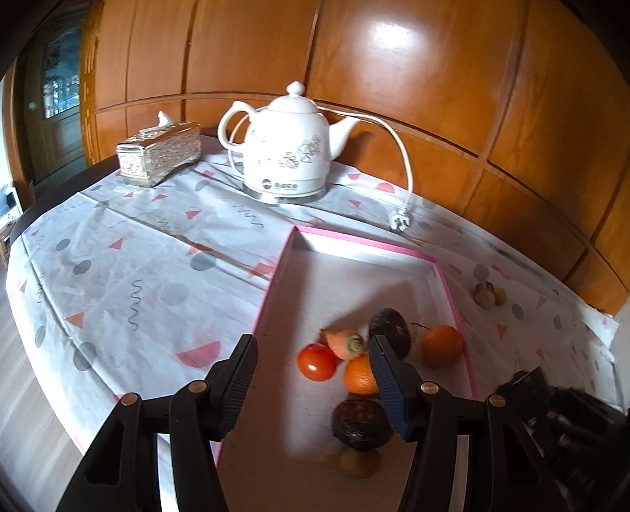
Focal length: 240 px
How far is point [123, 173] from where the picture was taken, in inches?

15.0

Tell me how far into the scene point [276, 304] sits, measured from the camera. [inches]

8.8

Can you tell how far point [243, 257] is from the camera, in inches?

10.7

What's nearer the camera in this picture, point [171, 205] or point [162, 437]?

point [162, 437]

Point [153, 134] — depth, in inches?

14.2

